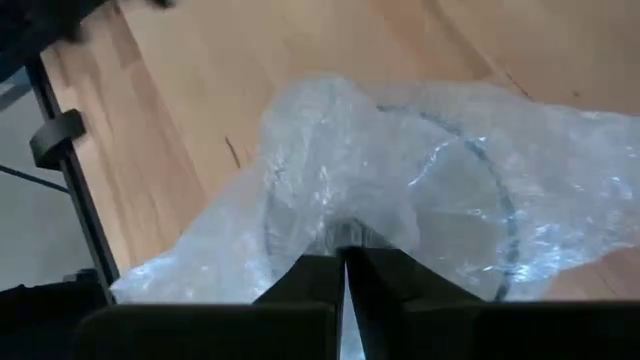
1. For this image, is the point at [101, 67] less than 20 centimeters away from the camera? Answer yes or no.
No
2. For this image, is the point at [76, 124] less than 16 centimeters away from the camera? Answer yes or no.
No
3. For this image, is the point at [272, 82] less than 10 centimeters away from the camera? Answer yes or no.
No
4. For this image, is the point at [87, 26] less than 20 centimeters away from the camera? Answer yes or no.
No
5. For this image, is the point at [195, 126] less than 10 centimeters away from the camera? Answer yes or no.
No
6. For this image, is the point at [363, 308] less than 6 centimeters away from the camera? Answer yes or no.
No
